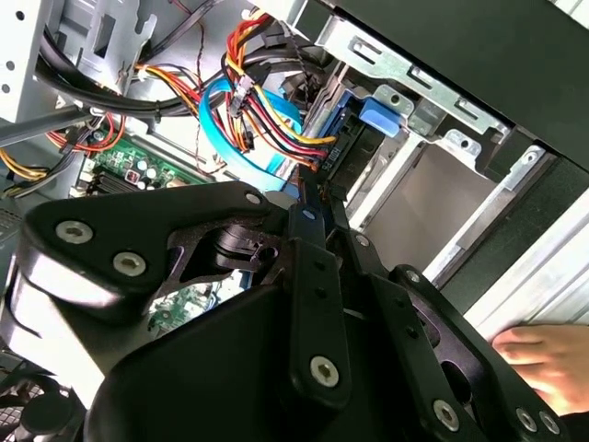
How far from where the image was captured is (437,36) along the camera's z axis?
126 mm

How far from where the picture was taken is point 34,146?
0.324 meters

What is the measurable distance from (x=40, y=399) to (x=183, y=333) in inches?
13.96

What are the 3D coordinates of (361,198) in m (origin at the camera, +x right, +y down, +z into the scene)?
(0.033, -0.010, 0.177)

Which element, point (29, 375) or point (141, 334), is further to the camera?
point (29, 375)

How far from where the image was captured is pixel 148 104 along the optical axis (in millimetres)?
249

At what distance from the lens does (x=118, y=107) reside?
23.7 centimetres

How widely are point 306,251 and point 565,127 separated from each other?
11.6cm

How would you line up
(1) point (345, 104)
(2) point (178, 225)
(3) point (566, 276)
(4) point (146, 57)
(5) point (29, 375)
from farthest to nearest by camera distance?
(3) point (566, 276), (5) point (29, 375), (4) point (146, 57), (1) point (345, 104), (2) point (178, 225)

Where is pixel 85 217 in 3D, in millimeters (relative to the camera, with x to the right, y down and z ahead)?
(-42, 0, 73)

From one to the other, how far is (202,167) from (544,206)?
0.841ft

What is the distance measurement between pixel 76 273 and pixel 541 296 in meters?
0.436

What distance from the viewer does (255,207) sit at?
0.108 meters

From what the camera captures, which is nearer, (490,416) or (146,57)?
(490,416)

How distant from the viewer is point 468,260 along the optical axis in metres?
0.161

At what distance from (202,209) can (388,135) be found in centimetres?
9.2

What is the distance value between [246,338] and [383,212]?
26.9 centimetres

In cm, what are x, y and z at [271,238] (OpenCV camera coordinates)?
(-0.7, 0.6, 11.1)

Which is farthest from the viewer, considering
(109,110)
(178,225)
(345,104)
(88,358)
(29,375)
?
(29,375)

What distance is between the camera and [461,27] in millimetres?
124

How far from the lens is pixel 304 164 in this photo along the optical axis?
0.165 m

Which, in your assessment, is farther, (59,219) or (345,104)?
(345,104)

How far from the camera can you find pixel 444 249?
16.6 centimetres
